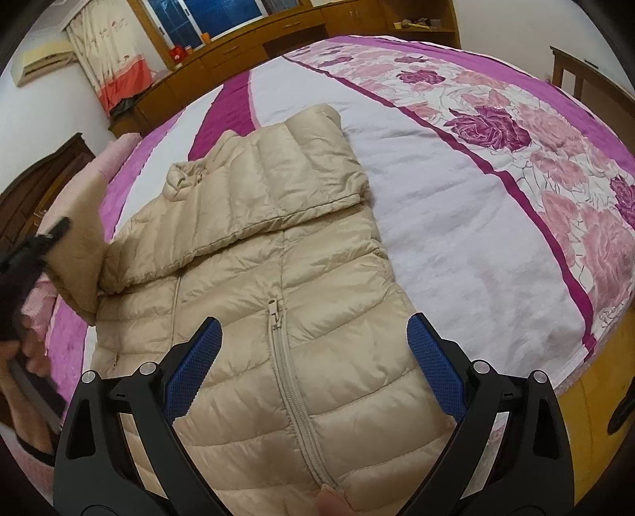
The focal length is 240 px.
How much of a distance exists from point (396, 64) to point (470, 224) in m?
0.495

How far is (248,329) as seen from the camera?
0.172 metres

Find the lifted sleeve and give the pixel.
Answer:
[79, 246]

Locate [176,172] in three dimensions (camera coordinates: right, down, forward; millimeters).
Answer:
(-261, -154, 388)

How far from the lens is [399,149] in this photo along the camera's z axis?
249 millimetres

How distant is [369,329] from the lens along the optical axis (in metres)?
0.136

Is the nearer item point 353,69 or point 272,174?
point 272,174

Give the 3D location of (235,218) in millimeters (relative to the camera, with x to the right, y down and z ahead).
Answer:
(-79, -36, 234)

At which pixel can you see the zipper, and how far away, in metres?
[285,369], 0.141 metres

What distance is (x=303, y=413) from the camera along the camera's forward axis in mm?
123

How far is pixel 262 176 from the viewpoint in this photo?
0.816ft

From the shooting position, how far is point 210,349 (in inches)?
3.83

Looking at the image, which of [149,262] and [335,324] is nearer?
[335,324]

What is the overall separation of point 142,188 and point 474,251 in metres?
0.739

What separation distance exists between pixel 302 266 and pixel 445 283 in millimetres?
111

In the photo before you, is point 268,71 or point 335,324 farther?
point 268,71

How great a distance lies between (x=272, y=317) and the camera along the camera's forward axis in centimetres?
17.1

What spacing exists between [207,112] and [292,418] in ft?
3.180

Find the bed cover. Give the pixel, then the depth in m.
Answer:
[456, 206], 0.184 m

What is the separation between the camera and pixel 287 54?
1.042 m
